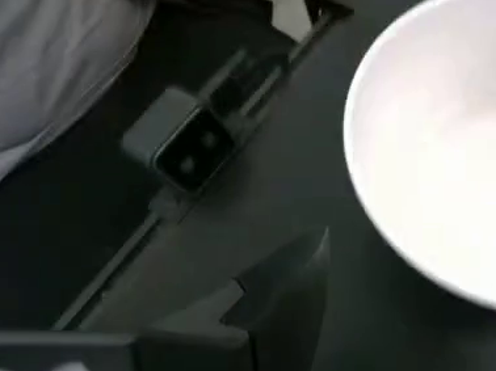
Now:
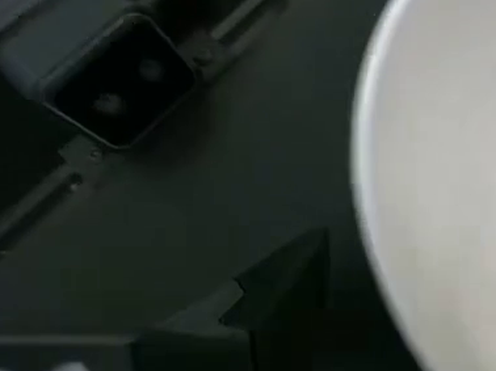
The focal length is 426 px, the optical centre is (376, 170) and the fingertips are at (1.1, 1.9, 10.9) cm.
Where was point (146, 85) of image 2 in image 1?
[206, 150]
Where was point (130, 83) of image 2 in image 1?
[197, 149]
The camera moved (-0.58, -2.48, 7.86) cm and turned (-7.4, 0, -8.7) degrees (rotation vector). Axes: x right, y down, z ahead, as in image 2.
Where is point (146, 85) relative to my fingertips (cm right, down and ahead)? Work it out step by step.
Same point in image 1: (206, 150)
Lens distortion: small
Without the rotation = (206, 150) rotated by (7.4, 0, 8.7) degrees = (212, 68)
Disparity in x = 212 - 146 = 66 px
Pixels from centre = 212 - 376 = -164 px
Depth = (focal length * move right - pixels from centre * move ahead) / disparity = (426 * (-0.58) - (-164) * 7.86) / 66 = (-247.08 - (-1289.04)) / 66 = 1041.96 / 66 = 15.8 cm
Right of the camera = (x - centre x) * depth / focal length = (146 - 376) * 15.8 / 426 = -8.5 cm
Down from the camera = (y - centre y) * depth / focal length = (85 - 170) * 15.8 / 426 = -3.2 cm
From the fingertips = (right, down, depth) - fingertips = (-8.5, -3.2, 15.8) - (1.1, 1.9, 10.9) = (-9.6, -5.1, 4.9) cm
Between the fingers? no
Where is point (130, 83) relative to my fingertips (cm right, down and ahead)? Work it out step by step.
Same point in image 1: (197, 149)
Lens distortion: small
Without the rotation = (197, 149) rotated by (7.4, 0, 8.7) degrees = (203, 66)
Disparity in x = 203 - 130 = 73 px
Pixels from centre = 203 - 376 = -173 px
Depth = (focal length * move right - pixels from centre * move ahead) / disparity = (426 * (-0.58) - (-173) * 7.86) / 73 = (-247.08 - (-1359.78)) / 73 = 1112.7 / 73 = 15.2 cm
Right of the camera = (x - centre x) * depth / focal length = (130 - 376) * 15.2 / 426 = -8.8 cm
Down from the camera = (y - centre y) * depth / focal length = (83 - 170) * 15.2 / 426 = -3.1 cm
From the fingertips = (right, down, depth) - fingertips = (-8.8, -3.1, 15.2) - (1.1, 1.9, 10.9) = (-9.9, -5.0, 4.3) cm
Between the fingers? no
